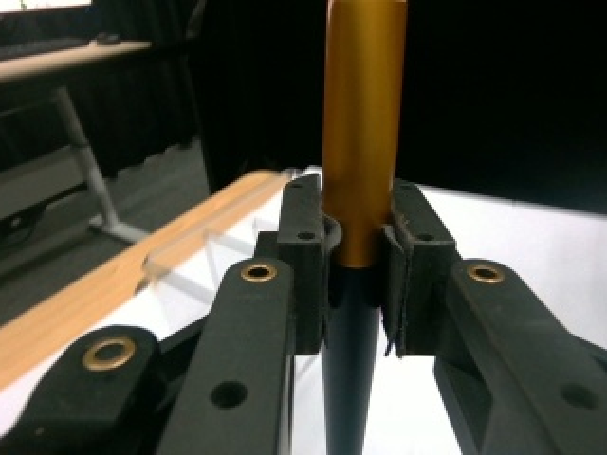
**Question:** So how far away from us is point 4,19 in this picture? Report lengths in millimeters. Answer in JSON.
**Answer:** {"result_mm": 1521}

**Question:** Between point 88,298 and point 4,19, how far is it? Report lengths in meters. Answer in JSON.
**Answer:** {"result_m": 1.652}

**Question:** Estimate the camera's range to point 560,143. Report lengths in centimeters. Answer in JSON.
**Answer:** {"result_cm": 87.1}

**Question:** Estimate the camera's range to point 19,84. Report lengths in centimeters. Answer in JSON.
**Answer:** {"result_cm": 93.0}

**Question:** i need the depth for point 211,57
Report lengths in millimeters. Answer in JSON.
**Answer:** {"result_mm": 1294}

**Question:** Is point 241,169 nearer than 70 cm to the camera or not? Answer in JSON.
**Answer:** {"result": false}

